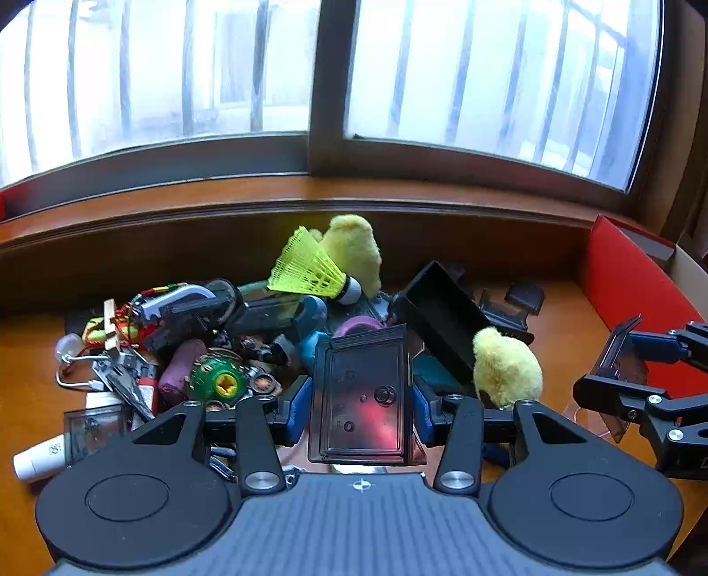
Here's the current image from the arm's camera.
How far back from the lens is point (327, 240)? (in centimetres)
31.8cm
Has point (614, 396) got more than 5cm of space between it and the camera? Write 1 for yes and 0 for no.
1
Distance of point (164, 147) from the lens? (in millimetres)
357mm
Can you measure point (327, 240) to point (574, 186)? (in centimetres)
49.3cm
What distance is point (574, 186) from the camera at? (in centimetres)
50.2cm
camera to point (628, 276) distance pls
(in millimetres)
340mm
